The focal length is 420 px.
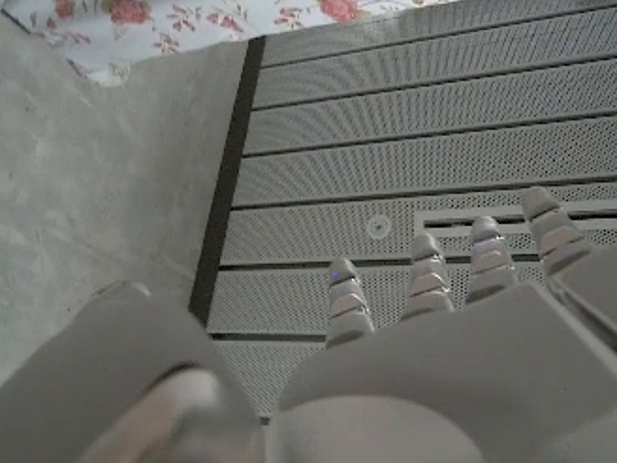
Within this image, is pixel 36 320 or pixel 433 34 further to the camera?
pixel 433 34

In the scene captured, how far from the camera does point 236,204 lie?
1.243 metres

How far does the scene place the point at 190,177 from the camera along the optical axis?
3.998 feet

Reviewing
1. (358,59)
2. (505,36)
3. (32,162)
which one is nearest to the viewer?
(32,162)

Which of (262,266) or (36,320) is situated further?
(262,266)

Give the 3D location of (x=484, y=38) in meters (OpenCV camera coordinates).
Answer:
(0.472, -0.475, 1.052)

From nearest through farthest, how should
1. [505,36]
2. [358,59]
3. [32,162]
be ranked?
[32,162]
[505,36]
[358,59]

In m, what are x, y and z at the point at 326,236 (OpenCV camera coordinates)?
(0.054, 0.010, 1.133)

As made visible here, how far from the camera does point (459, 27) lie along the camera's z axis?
1085 millimetres

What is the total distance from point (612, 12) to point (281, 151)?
920 mm

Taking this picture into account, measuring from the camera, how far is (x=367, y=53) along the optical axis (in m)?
1.180

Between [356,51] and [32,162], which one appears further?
[356,51]

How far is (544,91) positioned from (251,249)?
33.84 inches

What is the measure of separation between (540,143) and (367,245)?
0.481 m

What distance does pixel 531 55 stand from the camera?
3.261 ft

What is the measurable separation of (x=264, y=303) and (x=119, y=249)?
0.376 meters

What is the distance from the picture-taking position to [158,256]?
1123 millimetres

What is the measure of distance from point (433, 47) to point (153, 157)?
79.1 cm

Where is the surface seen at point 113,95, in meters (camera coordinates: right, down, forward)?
(-0.442, -0.291, 1.007)

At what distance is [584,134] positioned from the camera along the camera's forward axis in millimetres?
904

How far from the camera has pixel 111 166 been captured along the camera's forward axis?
100.4 cm

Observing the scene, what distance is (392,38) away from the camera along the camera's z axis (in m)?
1.159

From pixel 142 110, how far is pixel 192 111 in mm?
174
